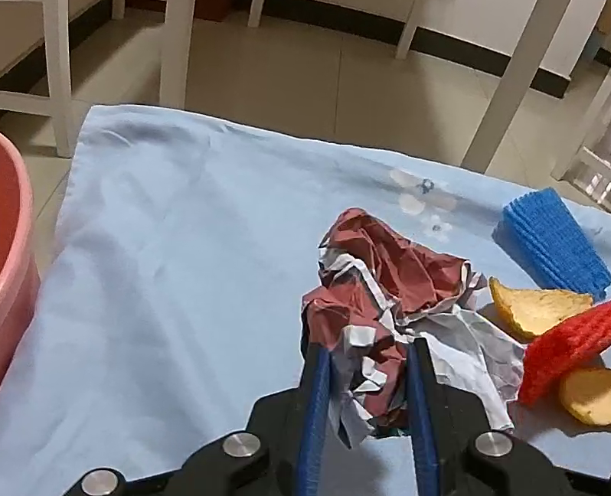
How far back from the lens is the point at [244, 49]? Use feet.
5.0 ft
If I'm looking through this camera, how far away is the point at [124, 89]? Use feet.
4.1 ft
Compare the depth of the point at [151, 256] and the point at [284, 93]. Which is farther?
the point at [284, 93]
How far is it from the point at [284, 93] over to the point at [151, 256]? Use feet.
4.1 ft
